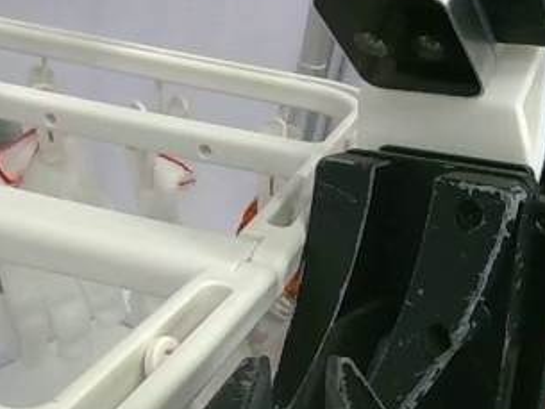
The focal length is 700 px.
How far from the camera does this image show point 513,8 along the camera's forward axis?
0.579 ft

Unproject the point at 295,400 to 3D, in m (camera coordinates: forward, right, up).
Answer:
(0.183, 0.006, -0.053)

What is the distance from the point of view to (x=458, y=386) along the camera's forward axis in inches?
7.45

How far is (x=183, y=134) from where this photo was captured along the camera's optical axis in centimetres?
28.3

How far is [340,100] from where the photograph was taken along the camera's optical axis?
1.043 ft

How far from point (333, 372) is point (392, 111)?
3.92 inches

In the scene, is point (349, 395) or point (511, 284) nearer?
point (349, 395)

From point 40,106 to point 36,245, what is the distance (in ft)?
0.366

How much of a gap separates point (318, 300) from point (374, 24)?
0.075m

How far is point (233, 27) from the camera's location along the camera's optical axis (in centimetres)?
77.5

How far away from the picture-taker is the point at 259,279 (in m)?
0.192

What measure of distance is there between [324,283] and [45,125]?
0.166 meters

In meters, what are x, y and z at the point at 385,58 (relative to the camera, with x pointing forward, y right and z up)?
(0.195, 0.031, 0.039)

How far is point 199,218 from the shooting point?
905 mm

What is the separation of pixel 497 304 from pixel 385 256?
0.119 feet

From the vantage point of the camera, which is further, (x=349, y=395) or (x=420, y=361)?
(x=420, y=361)

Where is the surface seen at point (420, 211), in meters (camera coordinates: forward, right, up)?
(0.194, 0.041, -0.002)

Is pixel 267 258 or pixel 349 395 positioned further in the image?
pixel 267 258

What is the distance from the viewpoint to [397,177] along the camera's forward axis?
197 mm

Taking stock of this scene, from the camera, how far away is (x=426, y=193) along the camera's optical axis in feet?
0.631

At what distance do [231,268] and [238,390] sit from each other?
7.8 centimetres
